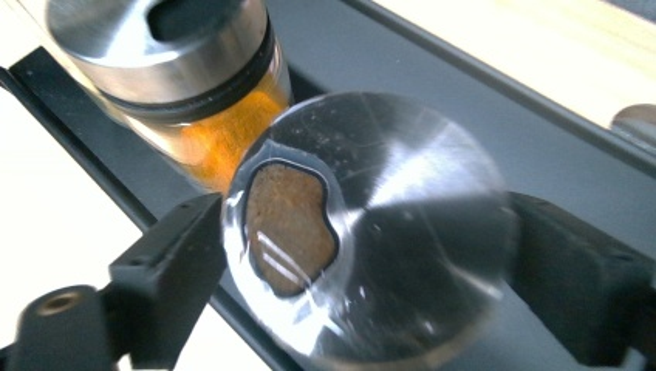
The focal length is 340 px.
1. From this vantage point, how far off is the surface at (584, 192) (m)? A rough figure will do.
Roughly 0.21 m from the viewpoint.
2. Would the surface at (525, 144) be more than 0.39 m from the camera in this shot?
nope
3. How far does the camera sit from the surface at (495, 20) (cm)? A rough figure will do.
I'd estimate 26 cm.
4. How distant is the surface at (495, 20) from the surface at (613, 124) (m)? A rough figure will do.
The distance is about 0.11 m.
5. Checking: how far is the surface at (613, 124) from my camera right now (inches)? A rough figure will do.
9 in.
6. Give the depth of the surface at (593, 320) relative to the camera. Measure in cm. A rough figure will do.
About 7 cm from the camera.
